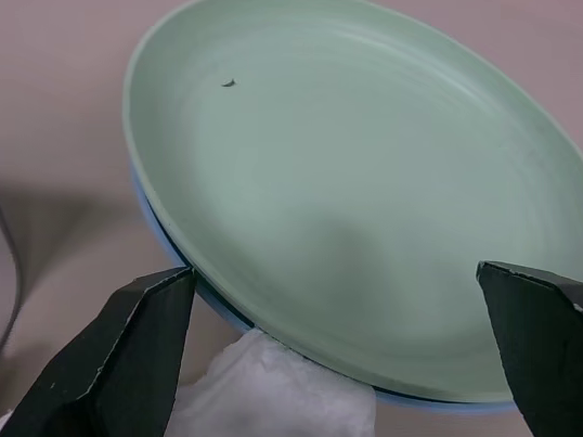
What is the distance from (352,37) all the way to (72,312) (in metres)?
0.174

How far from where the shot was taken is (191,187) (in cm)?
14.2

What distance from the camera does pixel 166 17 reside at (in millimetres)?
152

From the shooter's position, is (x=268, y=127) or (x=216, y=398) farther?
(x=268, y=127)

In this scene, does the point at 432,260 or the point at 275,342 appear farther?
the point at 432,260

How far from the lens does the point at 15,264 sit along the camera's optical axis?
12.5 centimetres

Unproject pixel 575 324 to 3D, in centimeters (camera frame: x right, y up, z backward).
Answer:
(4.8, -1.8, -7.1)

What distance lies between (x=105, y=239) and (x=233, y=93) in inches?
3.08

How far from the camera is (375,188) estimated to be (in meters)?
0.172

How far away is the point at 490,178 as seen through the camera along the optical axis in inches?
7.85

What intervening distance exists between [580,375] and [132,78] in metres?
0.135

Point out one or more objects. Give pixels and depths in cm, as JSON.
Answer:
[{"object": "mint plate", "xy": [379, 190], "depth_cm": 17.2}]

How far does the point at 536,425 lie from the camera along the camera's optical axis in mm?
80

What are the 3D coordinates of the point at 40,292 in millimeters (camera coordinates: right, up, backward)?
(-75, -22, -125)

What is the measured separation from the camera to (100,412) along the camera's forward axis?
5.9 centimetres

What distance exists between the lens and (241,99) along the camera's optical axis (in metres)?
0.176

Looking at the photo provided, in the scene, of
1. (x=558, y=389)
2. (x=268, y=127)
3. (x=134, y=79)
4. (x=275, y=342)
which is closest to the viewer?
(x=558, y=389)

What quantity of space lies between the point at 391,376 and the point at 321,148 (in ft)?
0.328
